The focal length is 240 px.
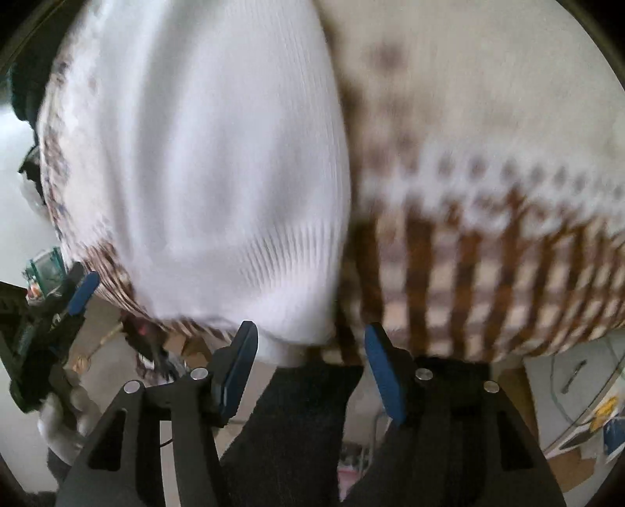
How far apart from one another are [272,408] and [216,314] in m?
0.237

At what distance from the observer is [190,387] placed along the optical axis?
0.068 meters

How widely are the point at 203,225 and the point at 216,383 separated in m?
0.107

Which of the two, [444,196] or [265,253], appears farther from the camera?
[265,253]

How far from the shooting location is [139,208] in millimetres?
165

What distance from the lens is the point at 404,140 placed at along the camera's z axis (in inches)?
3.65

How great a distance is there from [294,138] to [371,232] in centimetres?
6.0

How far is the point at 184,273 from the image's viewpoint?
0.180 metres

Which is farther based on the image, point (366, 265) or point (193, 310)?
point (193, 310)

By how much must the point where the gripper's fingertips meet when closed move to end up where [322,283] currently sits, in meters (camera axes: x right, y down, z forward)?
(0.003, -0.025, 0.004)

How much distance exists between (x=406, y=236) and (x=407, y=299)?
3.9 cm

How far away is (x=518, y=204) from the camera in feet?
0.279

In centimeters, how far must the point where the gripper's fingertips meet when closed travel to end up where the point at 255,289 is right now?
5.3

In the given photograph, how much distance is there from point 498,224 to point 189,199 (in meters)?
0.183

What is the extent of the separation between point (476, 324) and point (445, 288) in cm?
3.8

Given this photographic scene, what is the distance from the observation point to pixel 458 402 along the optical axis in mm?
61

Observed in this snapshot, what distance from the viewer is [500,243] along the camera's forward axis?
3.83 inches

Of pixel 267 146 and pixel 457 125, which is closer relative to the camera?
pixel 457 125

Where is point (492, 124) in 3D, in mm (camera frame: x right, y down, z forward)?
(82, -64, 74)

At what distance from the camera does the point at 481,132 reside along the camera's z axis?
7.8 cm

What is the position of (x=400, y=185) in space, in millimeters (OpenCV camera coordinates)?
(40, -36, 103)

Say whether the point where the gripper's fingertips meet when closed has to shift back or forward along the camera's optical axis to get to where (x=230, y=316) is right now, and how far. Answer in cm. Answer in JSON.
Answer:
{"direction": "forward", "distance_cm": 5.4}

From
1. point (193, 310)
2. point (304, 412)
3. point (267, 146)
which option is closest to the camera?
point (267, 146)

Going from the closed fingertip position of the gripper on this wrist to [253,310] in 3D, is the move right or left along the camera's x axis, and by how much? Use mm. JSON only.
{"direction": "left", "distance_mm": 45}

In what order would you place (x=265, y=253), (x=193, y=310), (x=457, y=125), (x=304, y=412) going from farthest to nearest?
(x=304, y=412), (x=193, y=310), (x=265, y=253), (x=457, y=125)

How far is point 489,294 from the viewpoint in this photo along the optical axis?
11.1 centimetres

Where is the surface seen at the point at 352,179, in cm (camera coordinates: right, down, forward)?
(1.8, -4.0, 11.0)
